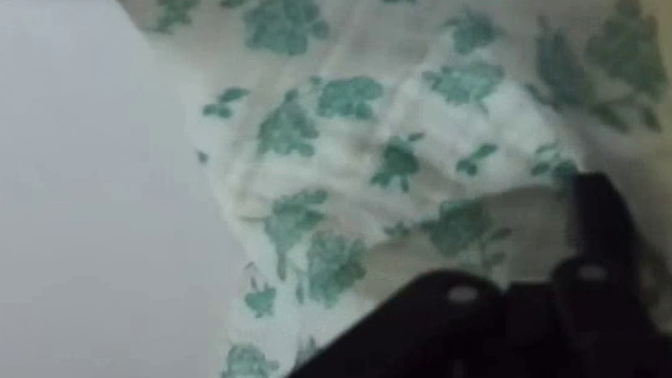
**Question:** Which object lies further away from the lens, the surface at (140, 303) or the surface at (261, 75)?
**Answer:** the surface at (140, 303)

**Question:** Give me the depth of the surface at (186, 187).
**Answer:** 21.2 cm

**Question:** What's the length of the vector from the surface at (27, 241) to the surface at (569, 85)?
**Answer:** 13.7 cm

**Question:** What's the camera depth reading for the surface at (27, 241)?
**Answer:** 22.5 cm

